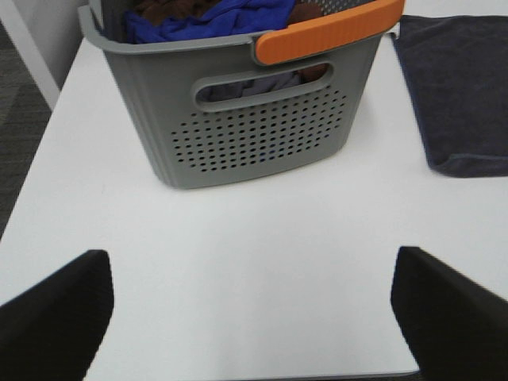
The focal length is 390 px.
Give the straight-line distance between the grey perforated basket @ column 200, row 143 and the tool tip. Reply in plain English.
approx 10.1 inches
